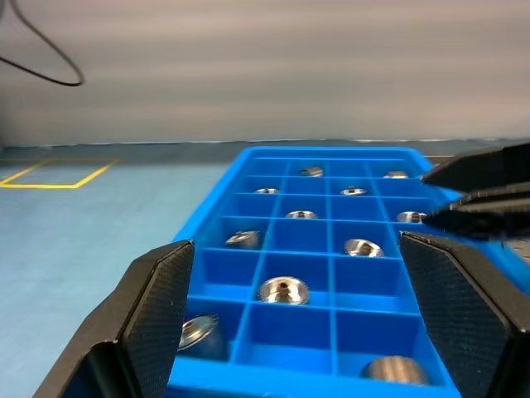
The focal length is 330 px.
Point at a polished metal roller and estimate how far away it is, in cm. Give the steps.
Location: (365, 248)
Edge pixels: (344, 247), (379, 247)
Size in the image = 379 - 344 = 35 px
Actual size ≈ 2.9 cm
Depth = focal length · actual size / size in the image = 330 · 2.9 / 35 = 27.3 cm
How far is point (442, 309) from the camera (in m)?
0.081
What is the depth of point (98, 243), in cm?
39.7
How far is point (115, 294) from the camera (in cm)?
7.0
